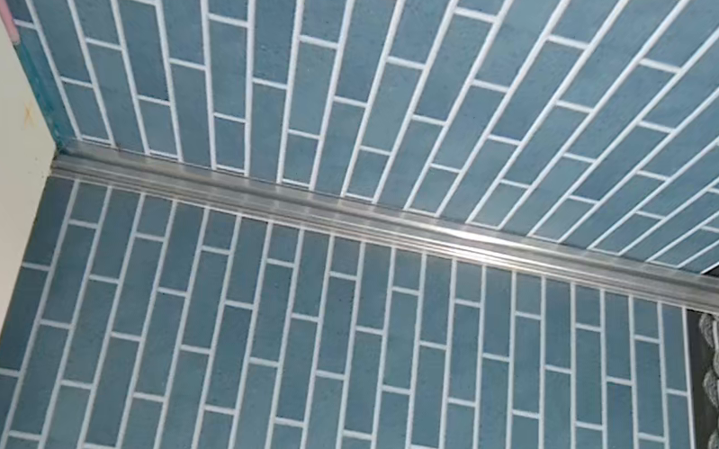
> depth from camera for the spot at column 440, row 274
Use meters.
0.793 meters
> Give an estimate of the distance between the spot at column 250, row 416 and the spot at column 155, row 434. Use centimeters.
10.8 centimeters
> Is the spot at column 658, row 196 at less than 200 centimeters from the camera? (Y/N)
Y
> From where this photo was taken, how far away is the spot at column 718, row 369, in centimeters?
81.7 centimeters
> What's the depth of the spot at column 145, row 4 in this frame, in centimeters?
57.5 centimeters
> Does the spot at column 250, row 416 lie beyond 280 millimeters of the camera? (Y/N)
Y
